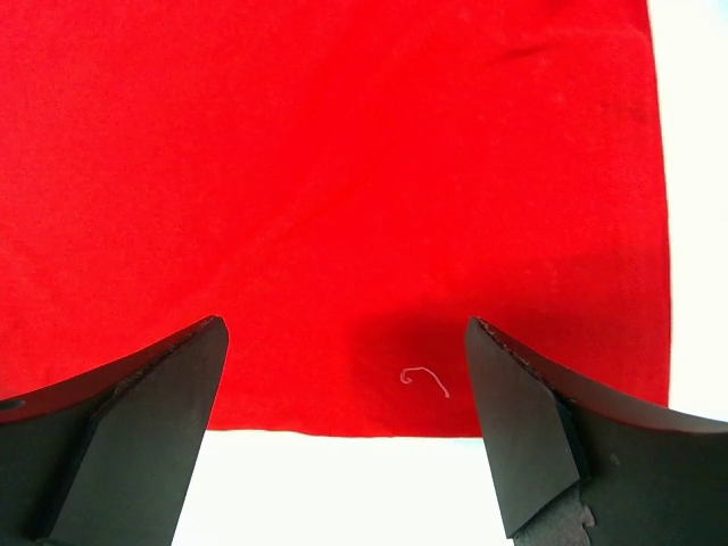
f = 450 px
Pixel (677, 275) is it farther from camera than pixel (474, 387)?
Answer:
Yes
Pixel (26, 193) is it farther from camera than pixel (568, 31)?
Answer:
Yes
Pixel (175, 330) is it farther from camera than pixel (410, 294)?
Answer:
Yes
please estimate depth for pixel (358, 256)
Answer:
About 26.2 cm
